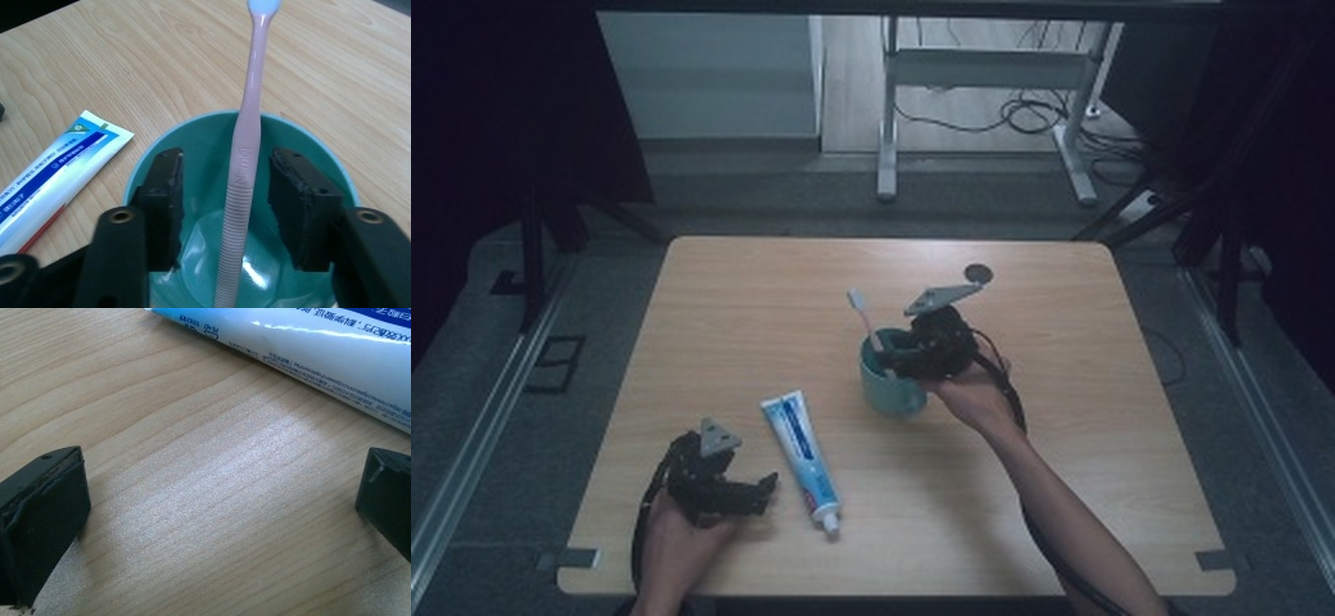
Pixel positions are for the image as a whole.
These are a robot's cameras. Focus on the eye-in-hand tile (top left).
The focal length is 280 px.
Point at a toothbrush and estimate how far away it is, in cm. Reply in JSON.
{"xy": [248, 116], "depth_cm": 11.5}
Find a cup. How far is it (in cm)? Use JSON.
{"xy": [310, 138], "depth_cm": 10.2}
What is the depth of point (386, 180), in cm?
20.8
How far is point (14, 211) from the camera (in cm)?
18.7
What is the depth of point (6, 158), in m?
0.249
